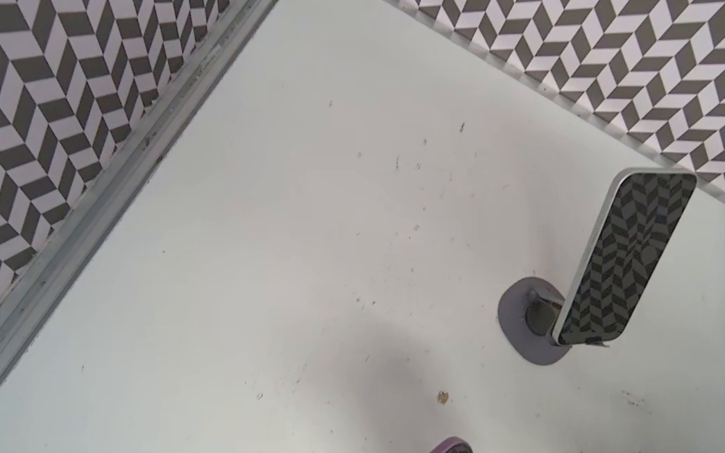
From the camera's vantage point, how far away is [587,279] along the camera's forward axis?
0.368m

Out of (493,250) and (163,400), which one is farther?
(493,250)

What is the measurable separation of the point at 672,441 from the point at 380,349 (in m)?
0.305

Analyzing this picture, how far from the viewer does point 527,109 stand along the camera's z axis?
1.917ft

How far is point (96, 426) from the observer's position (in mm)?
343

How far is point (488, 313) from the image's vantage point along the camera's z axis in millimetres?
456

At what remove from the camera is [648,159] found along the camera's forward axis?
59.2cm

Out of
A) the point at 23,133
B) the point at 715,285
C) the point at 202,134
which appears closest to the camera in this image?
the point at 23,133

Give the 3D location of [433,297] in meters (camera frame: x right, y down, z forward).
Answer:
(0.072, 0.068, 0.451)

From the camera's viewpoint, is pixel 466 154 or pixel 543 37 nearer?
pixel 466 154

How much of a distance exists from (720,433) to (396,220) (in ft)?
1.273

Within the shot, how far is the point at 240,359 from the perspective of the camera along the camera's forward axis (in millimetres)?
387

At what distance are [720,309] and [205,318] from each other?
552 mm

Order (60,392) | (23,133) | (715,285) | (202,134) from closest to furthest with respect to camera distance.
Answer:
1. (60,392)
2. (23,133)
3. (202,134)
4. (715,285)

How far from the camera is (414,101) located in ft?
1.813

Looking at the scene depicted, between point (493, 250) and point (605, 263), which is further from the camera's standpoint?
point (493, 250)

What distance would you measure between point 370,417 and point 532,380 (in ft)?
0.542

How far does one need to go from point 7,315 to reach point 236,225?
0.708ft

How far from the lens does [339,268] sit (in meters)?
0.444

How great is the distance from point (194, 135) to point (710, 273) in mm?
580

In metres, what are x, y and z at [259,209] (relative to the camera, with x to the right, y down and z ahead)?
(-0.095, -0.011, 0.454)

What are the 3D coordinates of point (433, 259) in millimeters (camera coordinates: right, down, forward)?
(74, 35, 469)

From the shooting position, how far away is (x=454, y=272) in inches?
18.42
